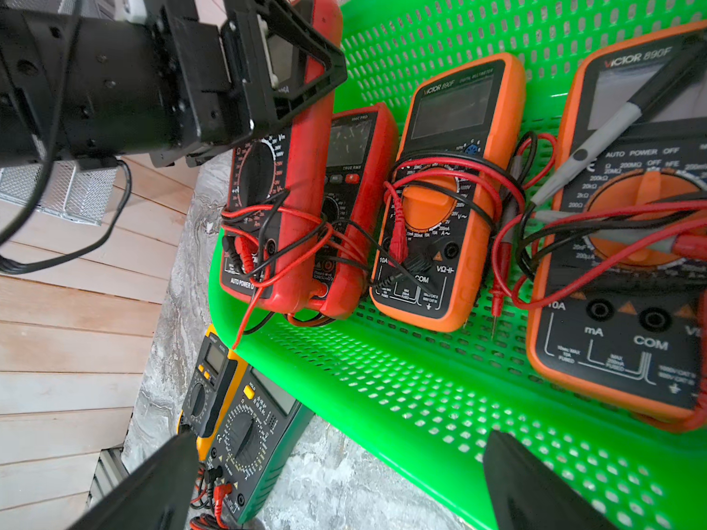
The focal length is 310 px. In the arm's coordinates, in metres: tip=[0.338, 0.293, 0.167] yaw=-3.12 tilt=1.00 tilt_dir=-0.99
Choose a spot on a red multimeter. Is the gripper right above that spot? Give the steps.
Red multimeter: at (301, 202)
Where the gripper would land: (434, 432)
Error right in the picture ≈ -0.057 m
Error up in the picture ≈ 0.115 m
Picture right, in the arm's axes = (cos(yaw), sin(yaw)) = (cos(-3.12), sin(-3.12)) = (-1.000, -0.022)
Picture up, in the arm's axes = (-sin(yaw), cos(yaw)) = (0.022, -1.000)
Move = error right × picture right + error up × picture up = -0.057 × (-1.000, -0.022) + 0.115 × (0.022, -1.000) = (0.060, -0.114) m
New position = tip + move = (0.338, 0.293) + (0.060, -0.114) = (0.398, 0.179) m
Distance to move = √(0.060² + (-0.114)²) = 0.129 m
Lined up (within 0.02 m)? 0.129 ≥ 0.02, so no
